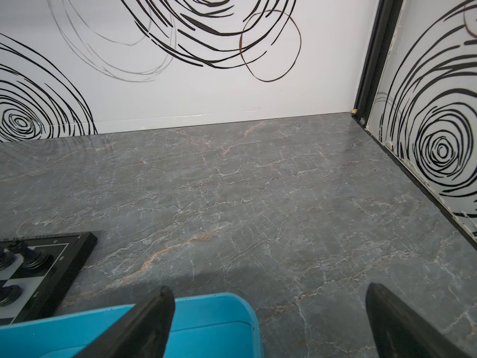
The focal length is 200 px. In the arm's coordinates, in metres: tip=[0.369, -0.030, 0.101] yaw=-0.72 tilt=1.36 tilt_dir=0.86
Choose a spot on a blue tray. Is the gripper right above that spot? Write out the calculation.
Blue tray: at (216, 326)
Where the gripper would land: (272, 353)
Error right in the picture: about -0.046 m
Error up in the picture: about 0.017 m
Picture right, in the arm's axes = (cos(yaw), sin(yaw)) = (cos(-0.72), sin(-0.72)) = (0.752, -0.659)
Picture up, in the arm's axes = (-sin(yaw), cos(yaw)) = (0.659, 0.752)
Move = error right * picture right + error up * picture up = -0.046 * (0.752, -0.659) + 0.017 * (0.659, 0.752) = (-0.023, 0.043) m
Target = tip + move = (0.369, -0.030) + (-0.023, 0.043) = (0.346, 0.013) m
Distance to move = sqrt((-0.023)^2 + 0.043^2) = 0.049 m
Lined up (within 0.02 m)? 0.049 >= 0.02, so no
